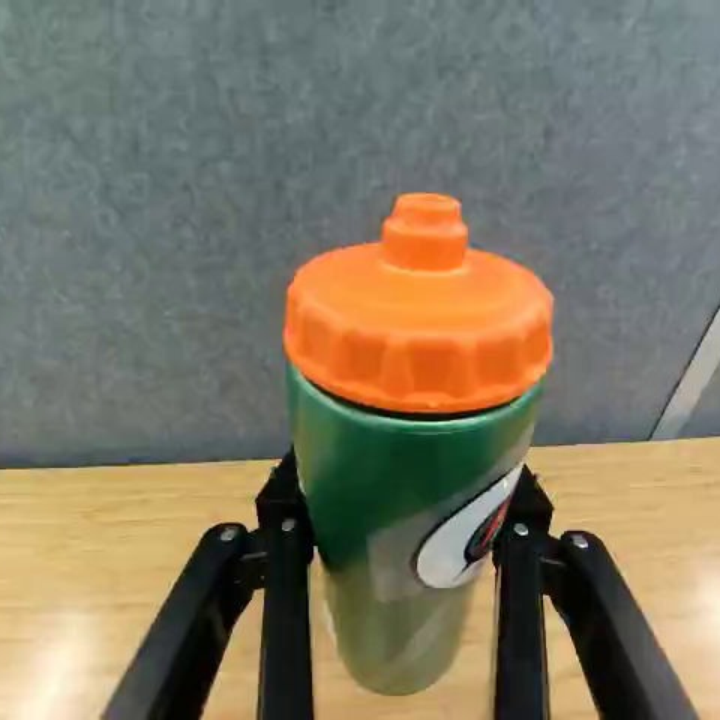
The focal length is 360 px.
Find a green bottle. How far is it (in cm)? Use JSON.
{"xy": [417, 345], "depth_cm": 6.4}
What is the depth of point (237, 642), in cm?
25.3
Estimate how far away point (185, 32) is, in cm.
22.8
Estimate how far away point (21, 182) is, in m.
0.260
